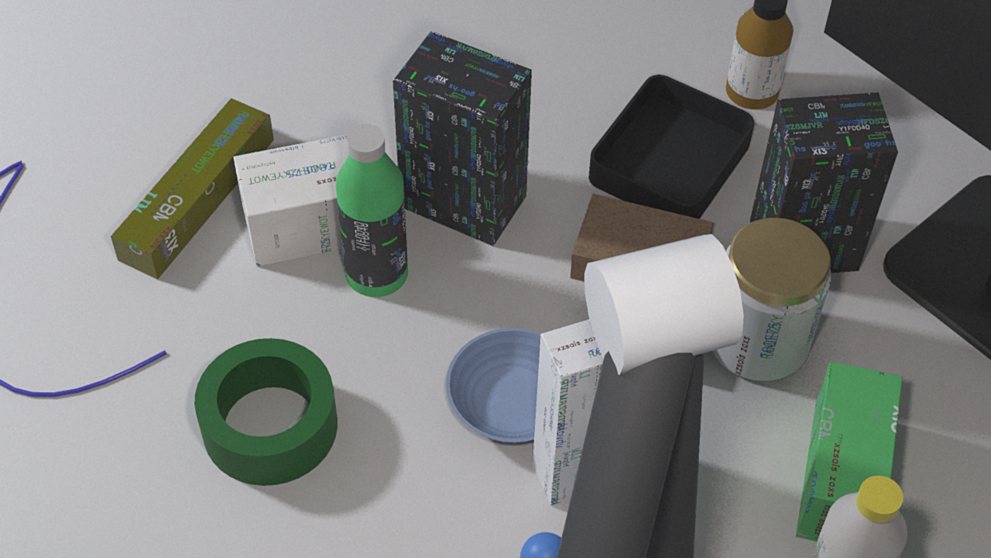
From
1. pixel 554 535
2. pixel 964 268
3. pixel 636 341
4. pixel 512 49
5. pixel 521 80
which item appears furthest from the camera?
pixel 512 49

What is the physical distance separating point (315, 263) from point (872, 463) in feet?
1.687

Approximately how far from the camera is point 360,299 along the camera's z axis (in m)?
1.390

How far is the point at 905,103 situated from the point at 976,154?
8.7cm

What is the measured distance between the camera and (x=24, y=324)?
1370mm

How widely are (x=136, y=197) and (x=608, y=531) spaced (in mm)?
730

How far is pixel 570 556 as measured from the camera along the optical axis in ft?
2.925

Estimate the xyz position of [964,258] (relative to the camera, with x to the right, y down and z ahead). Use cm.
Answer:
(41.8, -1.8, 141.3)

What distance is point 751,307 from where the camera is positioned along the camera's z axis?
126.4 cm

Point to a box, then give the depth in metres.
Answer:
(292,198), 1.363 metres

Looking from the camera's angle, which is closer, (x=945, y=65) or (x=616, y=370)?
(x=616, y=370)

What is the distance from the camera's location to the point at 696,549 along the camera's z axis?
4.105ft

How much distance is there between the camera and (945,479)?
4.237ft

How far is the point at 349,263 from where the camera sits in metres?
1.368

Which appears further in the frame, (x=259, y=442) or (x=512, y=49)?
(x=512, y=49)

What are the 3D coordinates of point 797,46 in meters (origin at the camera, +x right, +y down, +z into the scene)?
(0.302, -0.231, 1.579)

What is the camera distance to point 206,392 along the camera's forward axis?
4.184ft

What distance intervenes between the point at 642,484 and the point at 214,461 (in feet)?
1.697
